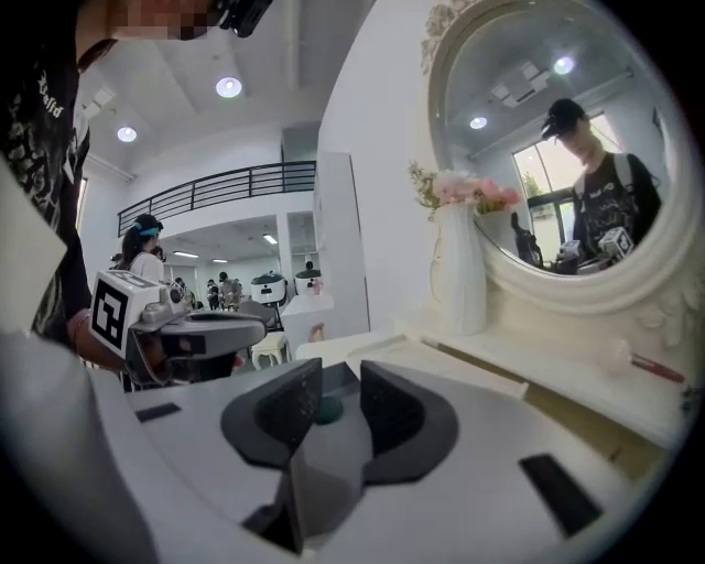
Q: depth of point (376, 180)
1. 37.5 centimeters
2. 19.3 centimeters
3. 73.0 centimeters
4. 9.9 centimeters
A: 3
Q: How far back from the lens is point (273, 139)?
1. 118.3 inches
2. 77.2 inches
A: 1
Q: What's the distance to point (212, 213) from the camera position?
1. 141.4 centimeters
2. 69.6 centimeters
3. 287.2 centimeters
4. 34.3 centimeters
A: 3
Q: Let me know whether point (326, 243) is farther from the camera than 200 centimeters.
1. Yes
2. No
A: 2
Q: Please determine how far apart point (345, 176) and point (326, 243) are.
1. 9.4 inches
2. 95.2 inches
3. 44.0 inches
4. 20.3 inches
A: 4
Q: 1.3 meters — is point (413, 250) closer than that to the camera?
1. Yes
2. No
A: 1
